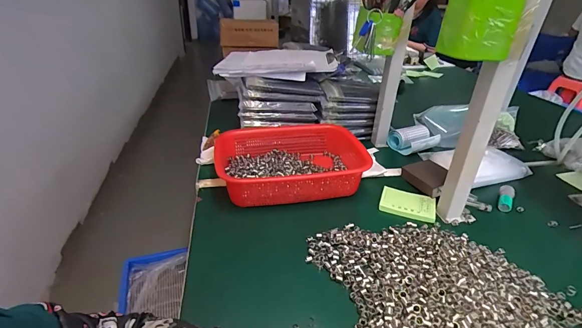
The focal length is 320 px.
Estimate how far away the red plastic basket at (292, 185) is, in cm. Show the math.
Edges: (214, 168), (372, 158)
Real size ≈ 31.5 cm
Size in the image = sqrt((372 - 214)^2 + (168 - 158)^2) = 158 px
Depth = focal length * real size / size in the image = 320 * 31.5 / 158 = 63.8 cm
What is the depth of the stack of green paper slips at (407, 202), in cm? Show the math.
Edges: (380, 198), (435, 211)
Real size ≈ 10.4 cm
Size in the image = sqrt((435 - 380)^2 + (211 - 198)^2) = 57 px
Depth = focal length * real size / size in the image = 320 * 10.4 / 57 = 58.4 cm
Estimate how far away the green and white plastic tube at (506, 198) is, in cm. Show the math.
Edges: (508, 184), (504, 212)
Real size ≈ 5.3 cm
Size in the image = sqrt((508 - 504)^2 + (212 - 184)^2) = 28 px
Depth = focal length * real size / size in the image = 320 * 5.3 / 28 = 60.6 cm
